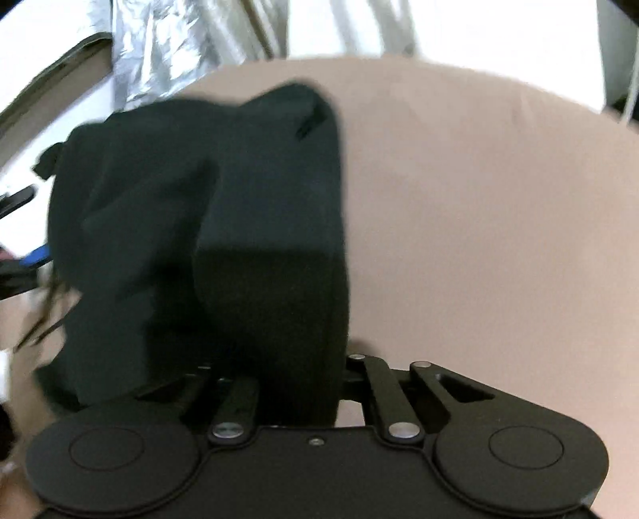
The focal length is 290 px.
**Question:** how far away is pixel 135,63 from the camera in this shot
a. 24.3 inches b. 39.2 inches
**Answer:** a

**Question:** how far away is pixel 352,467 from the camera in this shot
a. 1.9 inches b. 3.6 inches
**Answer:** a

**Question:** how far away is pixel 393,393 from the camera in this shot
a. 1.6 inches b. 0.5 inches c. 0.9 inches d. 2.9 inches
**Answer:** d

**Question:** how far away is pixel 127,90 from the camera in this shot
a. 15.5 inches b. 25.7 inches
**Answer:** b

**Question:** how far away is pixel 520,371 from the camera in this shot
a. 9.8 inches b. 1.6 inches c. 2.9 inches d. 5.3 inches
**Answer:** d

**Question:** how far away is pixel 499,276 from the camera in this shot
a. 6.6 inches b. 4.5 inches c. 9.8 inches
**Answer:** a

